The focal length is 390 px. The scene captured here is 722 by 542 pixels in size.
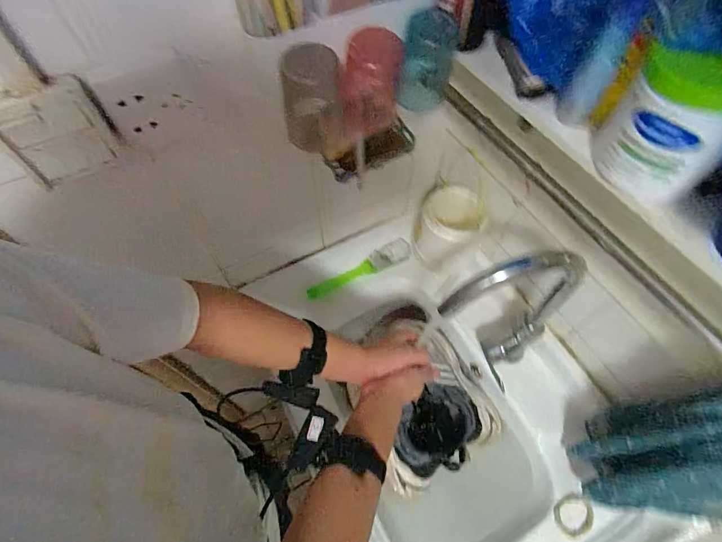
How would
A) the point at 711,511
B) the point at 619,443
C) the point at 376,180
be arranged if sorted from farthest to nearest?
the point at 376,180, the point at 619,443, the point at 711,511

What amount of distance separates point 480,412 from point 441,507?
0.585 ft

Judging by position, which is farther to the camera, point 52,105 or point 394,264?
point 394,264

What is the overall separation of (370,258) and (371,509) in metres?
0.502

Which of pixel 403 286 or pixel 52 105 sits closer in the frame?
pixel 52 105

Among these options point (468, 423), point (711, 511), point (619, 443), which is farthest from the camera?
point (468, 423)

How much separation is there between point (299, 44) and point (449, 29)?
7.21 inches

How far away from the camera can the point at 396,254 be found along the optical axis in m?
0.826

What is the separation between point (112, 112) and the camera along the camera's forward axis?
1.281 feet

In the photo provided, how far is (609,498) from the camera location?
52.8cm

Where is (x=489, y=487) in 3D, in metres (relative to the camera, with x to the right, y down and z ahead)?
(0.221, 0.371, 0.675)

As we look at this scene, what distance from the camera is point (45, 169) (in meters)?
0.380

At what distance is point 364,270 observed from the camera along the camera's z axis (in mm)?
819

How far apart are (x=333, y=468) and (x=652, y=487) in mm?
370

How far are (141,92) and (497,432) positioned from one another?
743 mm

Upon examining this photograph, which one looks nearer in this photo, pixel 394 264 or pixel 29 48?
pixel 29 48

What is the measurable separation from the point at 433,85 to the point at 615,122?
0.233 meters

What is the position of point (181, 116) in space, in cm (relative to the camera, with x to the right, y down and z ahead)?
(-19.2, -16.4, 41.8)

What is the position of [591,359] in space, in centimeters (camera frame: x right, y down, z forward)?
(37.4, 14.3, 63.8)

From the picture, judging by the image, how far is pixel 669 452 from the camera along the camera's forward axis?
16.85 inches

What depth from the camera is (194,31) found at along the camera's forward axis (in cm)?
36.6

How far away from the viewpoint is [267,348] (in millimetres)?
462

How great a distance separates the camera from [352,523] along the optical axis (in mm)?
383
